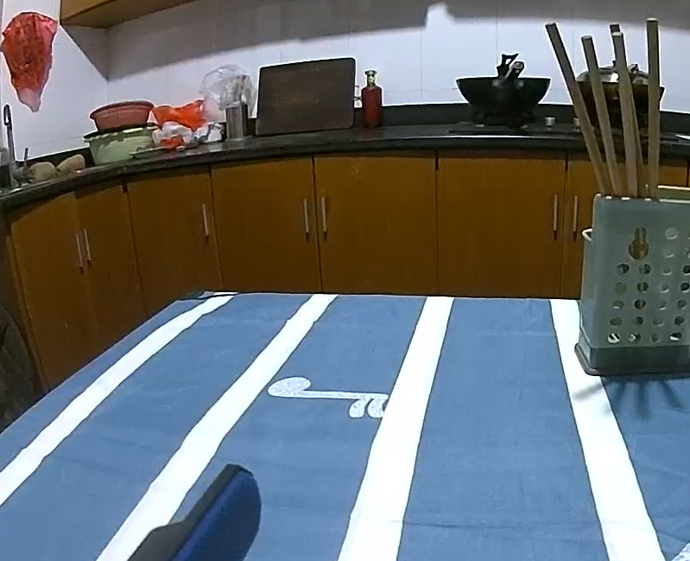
Query: am i right that the spot at (460, 397) is further from camera than the spot at (406, 189)
Reply YES or NO.
Result: NO
Query: Work out how far the spot at (198, 224) is from the camera's viewpoint. [cm] Use a full sentence.
Result: From the lens, the spot at (198, 224) is about 181 cm away.
Query: What is the distance between the camera and the spot at (465, 307)? [cm] Use a full sentence.
Result: Looking through the camera, the spot at (465, 307) is about 54 cm away.
Query: How big is the depth gap between the spot at (246, 62) and the spot at (34, 248)? [cm] Use a full sentence.
Result: The extra depth of the spot at (246, 62) over the spot at (34, 248) is 74 cm.
